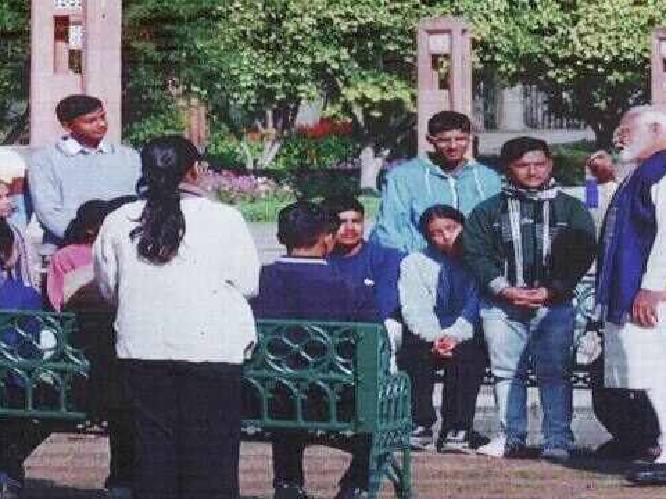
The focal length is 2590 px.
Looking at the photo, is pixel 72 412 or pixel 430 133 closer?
pixel 72 412

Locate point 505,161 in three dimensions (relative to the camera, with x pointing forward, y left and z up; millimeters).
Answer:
(11463, -765, 390)

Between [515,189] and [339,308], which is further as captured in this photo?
[515,189]

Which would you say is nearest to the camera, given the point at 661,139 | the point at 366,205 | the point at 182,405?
the point at 182,405

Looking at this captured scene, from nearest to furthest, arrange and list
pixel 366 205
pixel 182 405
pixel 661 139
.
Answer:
pixel 182 405 < pixel 661 139 < pixel 366 205

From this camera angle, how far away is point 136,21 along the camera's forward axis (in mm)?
40086

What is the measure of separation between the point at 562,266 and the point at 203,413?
3.37m

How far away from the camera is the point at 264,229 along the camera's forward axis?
114 ft

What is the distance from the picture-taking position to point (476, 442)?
11.7m

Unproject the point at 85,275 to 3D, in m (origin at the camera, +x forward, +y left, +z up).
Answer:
(9.60, 0.92, -0.10)

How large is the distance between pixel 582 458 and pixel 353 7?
35792 millimetres

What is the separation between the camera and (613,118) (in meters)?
51.9

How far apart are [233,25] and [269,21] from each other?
148cm

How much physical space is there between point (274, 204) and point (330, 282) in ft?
107

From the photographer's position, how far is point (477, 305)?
11675 millimetres

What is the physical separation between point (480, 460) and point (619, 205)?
54.5 inches

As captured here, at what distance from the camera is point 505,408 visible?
1146cm

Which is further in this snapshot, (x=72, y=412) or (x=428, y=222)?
(x=428, y=222)

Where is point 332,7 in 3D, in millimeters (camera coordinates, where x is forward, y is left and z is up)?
(46783, 13, 4372)

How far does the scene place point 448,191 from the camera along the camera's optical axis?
39.6 feet

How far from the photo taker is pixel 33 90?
59.1 ft

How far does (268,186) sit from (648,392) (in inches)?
1371

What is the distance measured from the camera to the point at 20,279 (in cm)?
1061
